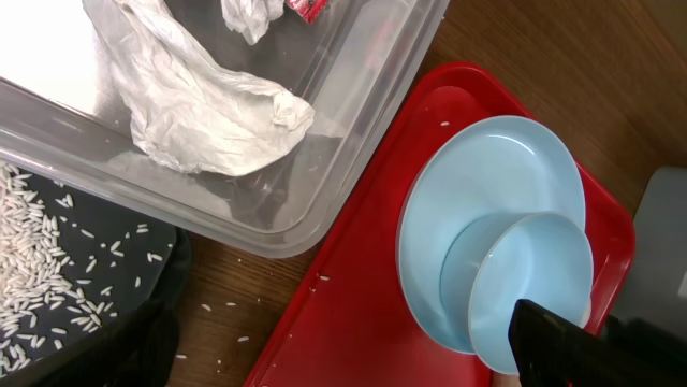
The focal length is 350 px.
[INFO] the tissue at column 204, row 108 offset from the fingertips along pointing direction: 0.106 m
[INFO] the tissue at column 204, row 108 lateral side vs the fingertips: left
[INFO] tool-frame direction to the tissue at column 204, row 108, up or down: up
